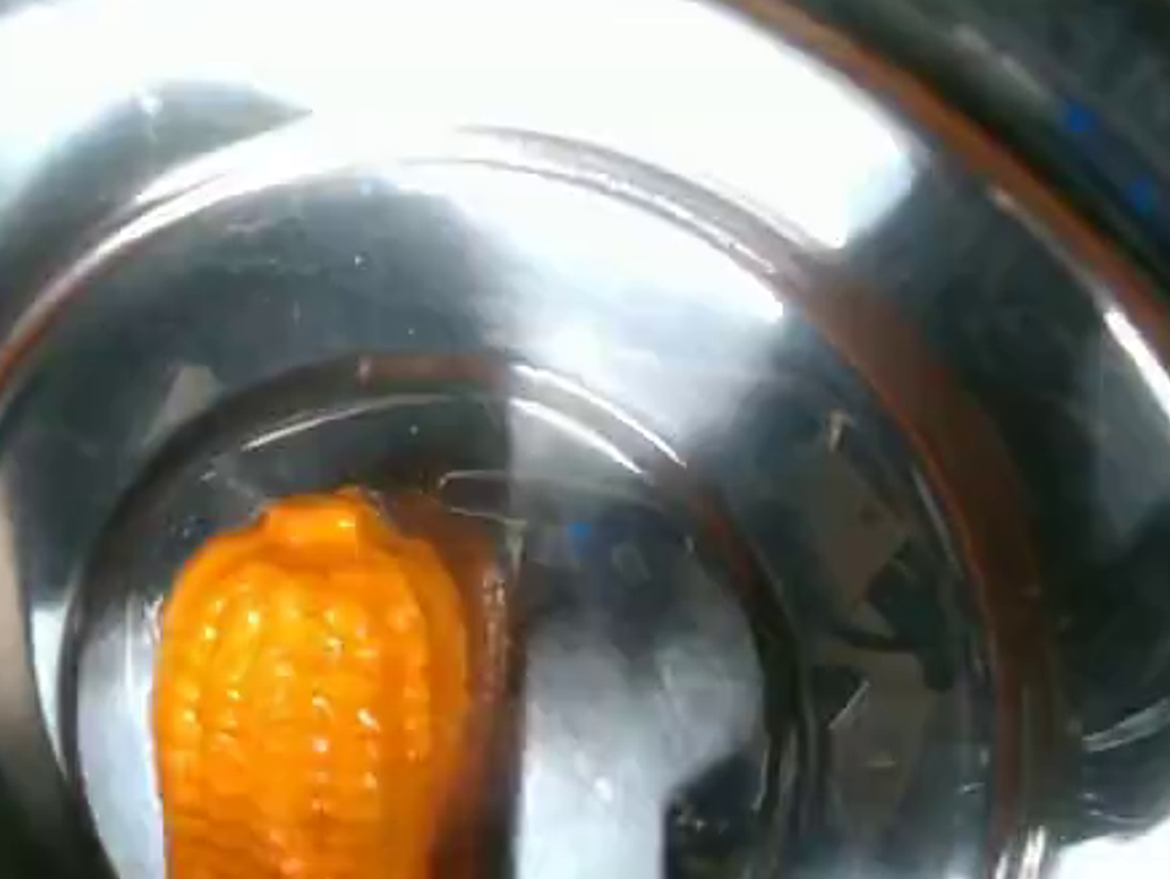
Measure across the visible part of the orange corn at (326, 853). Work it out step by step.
True size ≈ 3.8 cm
Opposite edges: (164, 853), (434, 853)
Size in the image = 434 − 164 = 270 px
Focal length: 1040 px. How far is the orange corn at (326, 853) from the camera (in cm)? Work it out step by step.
Depth = focal length × true size ÷ size in the image = 1040 × 3.8 ÷ 270 = 14.6 cm
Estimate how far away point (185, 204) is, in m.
0.175
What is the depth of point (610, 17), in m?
0.156
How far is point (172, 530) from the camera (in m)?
0.184
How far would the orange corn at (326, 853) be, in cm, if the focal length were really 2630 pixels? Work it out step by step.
Depth = focal length × true size ÷ size in the image = 2630 × 3.8 ÷ 270 = 37.0 cm
